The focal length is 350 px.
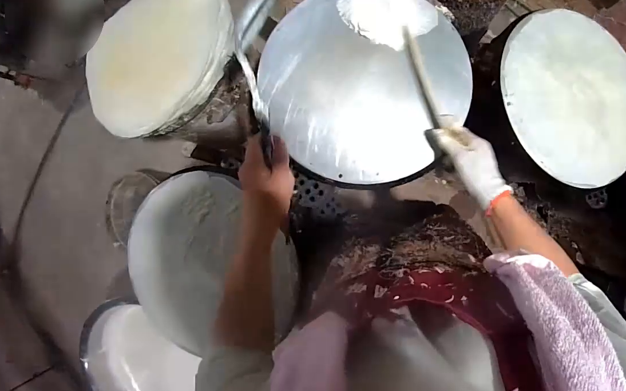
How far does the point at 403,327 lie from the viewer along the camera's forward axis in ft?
0.971

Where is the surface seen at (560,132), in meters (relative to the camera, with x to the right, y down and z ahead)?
(0.473, -0.125, 0.551)

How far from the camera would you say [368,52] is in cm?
59.9

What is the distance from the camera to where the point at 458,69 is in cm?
57.2

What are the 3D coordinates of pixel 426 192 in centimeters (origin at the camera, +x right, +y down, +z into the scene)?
(46.7, -1.4, 141.2)

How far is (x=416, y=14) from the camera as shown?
569mm

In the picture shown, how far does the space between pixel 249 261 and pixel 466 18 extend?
0.823 m

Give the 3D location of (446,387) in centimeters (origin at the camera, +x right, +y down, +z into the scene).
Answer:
(9.0, 13.7, 21.0)

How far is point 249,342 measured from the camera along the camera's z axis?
43.3 cm

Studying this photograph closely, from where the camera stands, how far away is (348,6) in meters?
0.583

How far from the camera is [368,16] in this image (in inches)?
22.35

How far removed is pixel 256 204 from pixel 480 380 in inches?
12.24

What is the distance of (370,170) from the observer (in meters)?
0.602

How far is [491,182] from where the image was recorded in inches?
18.07
